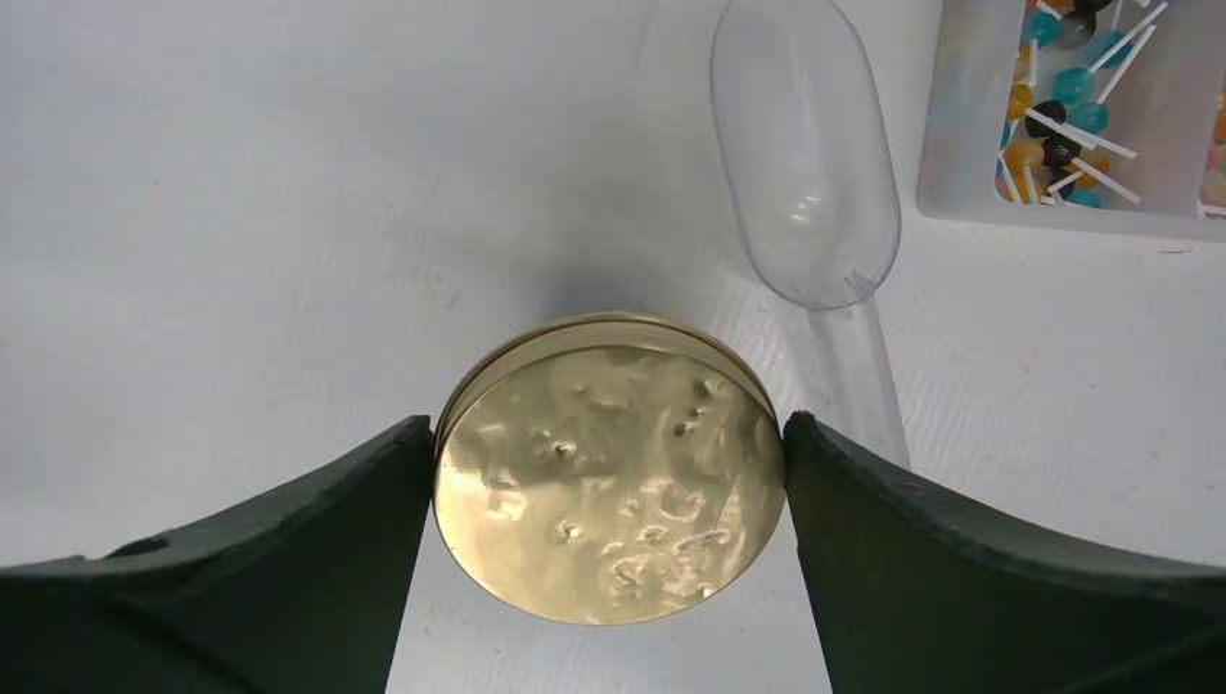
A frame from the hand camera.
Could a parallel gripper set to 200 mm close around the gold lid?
Yes.

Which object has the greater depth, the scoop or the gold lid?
The scoop.

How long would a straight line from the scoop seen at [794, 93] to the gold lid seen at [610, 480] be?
207 mm.

